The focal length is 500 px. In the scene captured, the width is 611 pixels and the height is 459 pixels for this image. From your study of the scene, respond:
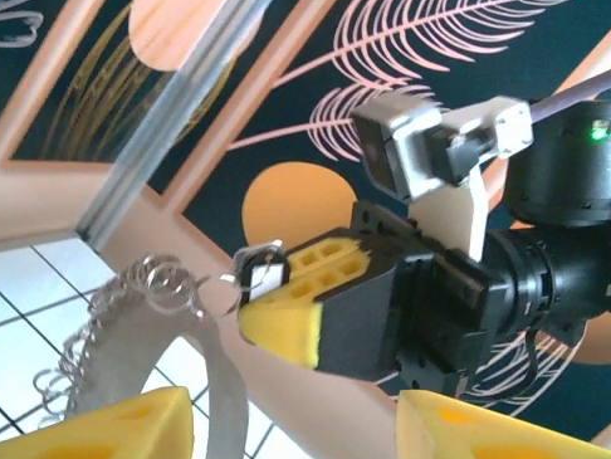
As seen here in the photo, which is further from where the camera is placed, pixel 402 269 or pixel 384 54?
pixel 384 54

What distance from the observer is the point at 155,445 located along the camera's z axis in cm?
7.1

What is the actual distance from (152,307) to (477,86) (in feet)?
1.913

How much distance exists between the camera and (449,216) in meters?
0.233

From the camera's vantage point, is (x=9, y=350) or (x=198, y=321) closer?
(x=198, y=321)

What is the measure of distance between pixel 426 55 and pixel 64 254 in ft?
1.867

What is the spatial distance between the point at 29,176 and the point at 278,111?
347 mm

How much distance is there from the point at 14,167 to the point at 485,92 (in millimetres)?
600

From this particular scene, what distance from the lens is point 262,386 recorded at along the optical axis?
2.557 ft

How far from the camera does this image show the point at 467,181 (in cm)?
21.3

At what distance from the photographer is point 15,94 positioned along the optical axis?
0.494m

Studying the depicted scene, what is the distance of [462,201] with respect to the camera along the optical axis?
0.732 feet

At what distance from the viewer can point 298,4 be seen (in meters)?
0.707

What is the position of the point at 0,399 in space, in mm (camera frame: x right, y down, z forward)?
(-279, 155, 440)

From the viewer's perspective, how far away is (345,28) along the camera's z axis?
2.288 feet

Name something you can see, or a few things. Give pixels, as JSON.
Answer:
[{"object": "keyring", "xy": [170, 284]}]

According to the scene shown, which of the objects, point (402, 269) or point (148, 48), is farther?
point (148, 48)

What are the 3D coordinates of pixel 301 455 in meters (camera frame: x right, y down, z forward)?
(-0.006, 0.308, 0.674)
